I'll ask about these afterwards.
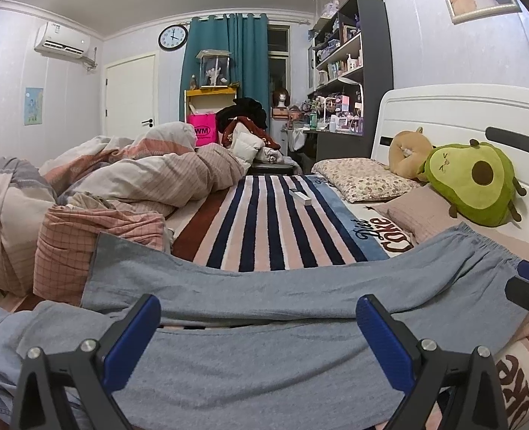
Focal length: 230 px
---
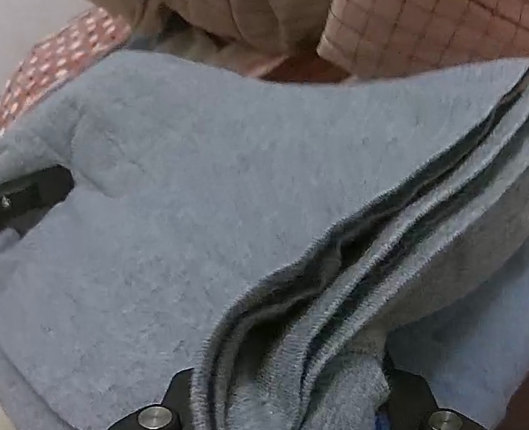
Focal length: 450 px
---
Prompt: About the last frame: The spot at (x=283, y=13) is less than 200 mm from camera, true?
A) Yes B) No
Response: B

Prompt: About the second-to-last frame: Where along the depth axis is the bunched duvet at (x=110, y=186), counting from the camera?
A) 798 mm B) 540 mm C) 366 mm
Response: B

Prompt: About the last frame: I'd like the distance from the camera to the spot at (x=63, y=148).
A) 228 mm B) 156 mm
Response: A

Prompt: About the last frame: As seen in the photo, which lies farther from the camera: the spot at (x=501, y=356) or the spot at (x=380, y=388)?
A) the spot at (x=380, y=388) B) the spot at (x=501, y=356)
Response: B

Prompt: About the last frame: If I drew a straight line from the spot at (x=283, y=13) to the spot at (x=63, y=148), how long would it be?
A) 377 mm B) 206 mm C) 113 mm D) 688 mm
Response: B

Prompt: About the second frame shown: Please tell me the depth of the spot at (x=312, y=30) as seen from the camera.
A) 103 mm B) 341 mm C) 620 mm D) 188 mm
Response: B

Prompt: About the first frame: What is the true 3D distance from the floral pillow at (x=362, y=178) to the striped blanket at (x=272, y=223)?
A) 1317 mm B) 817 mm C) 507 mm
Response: C

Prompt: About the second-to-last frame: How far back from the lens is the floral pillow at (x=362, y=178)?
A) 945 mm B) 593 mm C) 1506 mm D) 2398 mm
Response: A

